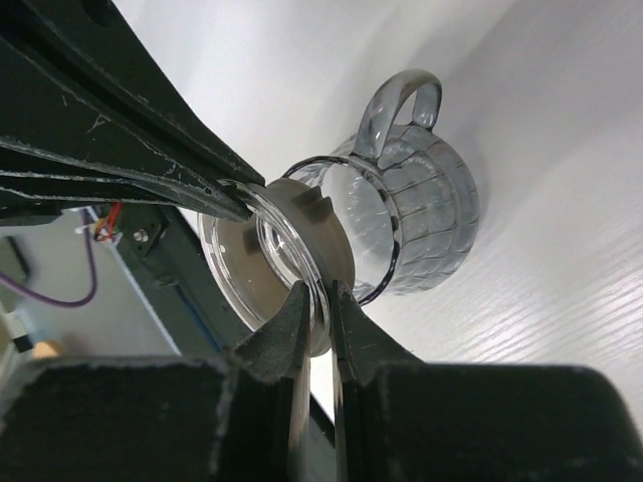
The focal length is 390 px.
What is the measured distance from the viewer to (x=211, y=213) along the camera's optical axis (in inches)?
5.63

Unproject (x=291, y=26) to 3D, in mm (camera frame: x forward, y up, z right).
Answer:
(285, 158, -25)

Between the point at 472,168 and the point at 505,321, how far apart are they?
0.10 metres

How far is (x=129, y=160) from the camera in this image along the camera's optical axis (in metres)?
0.10

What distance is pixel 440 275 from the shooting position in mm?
242

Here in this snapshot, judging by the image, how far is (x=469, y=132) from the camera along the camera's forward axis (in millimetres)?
233

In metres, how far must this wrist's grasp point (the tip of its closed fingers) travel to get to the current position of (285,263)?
0.03

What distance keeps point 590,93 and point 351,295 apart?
0.17 metres

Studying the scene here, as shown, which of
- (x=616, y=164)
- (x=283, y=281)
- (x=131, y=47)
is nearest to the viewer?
(x=131, y=47)

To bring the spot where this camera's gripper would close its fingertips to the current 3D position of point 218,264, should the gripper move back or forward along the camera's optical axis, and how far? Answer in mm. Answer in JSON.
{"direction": "forward", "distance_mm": 24}

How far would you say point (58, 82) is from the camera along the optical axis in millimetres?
84

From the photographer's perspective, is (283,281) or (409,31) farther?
(409,31)

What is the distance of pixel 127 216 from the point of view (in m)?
0.44

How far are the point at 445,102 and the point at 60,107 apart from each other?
0.21 metres

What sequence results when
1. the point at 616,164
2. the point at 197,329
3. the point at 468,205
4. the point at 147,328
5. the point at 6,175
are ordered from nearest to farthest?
the point at 6,175 < the point at 616,164 < the point at 468,205 < the point at 197,329 < the point at 147,328

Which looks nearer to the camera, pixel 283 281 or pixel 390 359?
pixel 390 359

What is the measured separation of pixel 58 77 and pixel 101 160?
2.0 centimetres

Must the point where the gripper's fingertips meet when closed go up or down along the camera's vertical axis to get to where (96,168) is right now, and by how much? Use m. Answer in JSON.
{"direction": "up", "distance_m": 0.036}

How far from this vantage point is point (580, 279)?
217 millimetres

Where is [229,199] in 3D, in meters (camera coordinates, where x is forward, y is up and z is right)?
(0.136, 0.015, -0.033)

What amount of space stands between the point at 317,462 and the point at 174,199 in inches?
12.52

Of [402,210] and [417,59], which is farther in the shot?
[417,59]

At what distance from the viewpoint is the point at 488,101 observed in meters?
0.22

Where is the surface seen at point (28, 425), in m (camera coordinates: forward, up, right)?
(0.032, -0.015, -0.024)

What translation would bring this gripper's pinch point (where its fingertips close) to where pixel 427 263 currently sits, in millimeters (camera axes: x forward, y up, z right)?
(69, 6, 58)

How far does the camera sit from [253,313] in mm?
172

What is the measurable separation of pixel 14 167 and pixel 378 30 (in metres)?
0.22
